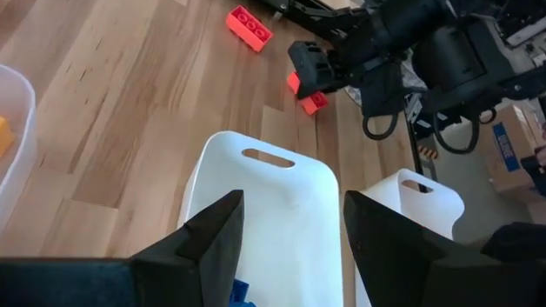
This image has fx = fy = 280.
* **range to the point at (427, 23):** 279 millimetres
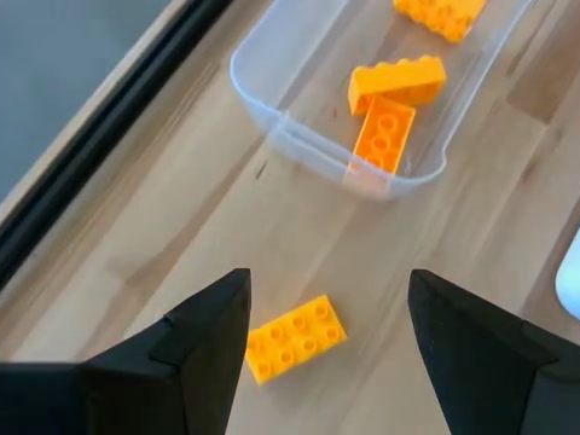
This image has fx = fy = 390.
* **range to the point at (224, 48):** 326 millimetres
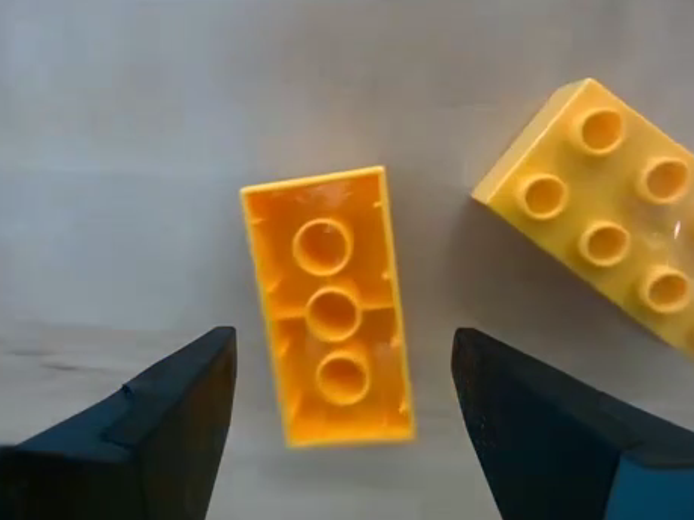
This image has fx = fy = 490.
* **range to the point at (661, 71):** 120 millimetres
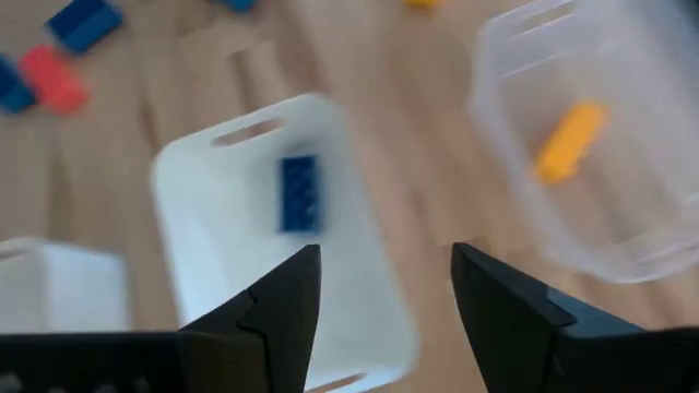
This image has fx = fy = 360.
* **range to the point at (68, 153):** 348 millimetres
